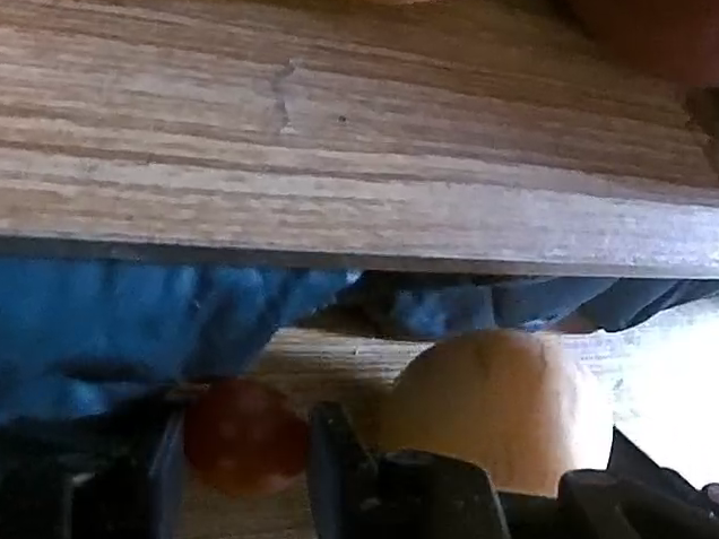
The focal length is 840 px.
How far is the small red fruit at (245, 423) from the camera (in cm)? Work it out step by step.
Real size ≈ 2.2 cm
Edges: (245, 377), (245, 495)
Size in the image = 495 - 377 = 118 px
Depth = focal length × real size / size in the image = 840 × 2.2 / 118 = 15.7 cm
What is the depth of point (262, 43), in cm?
12.3
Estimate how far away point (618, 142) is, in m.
0.15
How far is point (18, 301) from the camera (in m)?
0.12
